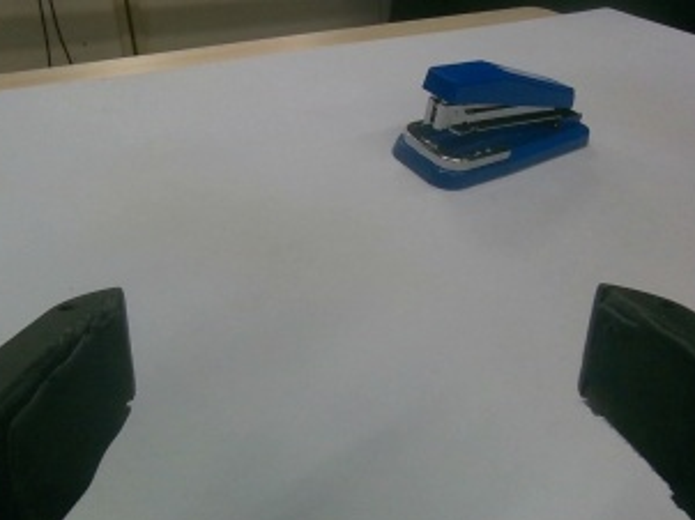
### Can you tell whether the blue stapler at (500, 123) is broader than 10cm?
No

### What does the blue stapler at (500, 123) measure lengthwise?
11.5cm

